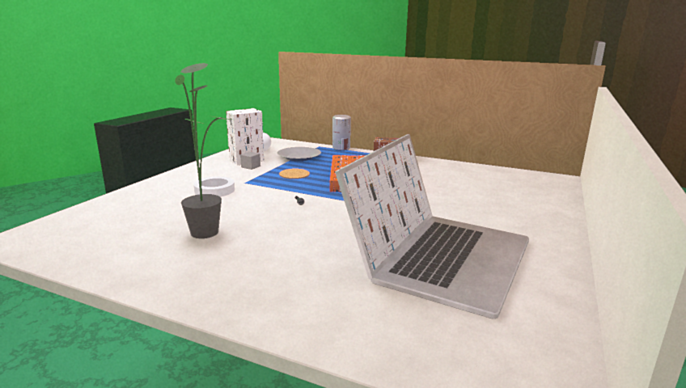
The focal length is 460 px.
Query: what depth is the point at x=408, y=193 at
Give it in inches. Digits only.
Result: 39.5
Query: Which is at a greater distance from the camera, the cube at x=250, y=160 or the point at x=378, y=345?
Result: cube at x=250, y=160
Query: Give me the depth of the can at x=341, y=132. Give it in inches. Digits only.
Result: 65.3
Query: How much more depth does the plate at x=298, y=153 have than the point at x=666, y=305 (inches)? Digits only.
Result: 47.1
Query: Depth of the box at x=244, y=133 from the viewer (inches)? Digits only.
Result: 58.3
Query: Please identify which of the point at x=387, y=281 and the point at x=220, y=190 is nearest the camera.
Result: point at x=387, y=281
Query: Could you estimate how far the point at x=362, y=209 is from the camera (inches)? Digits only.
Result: 32.8
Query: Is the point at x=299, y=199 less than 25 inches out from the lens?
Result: No
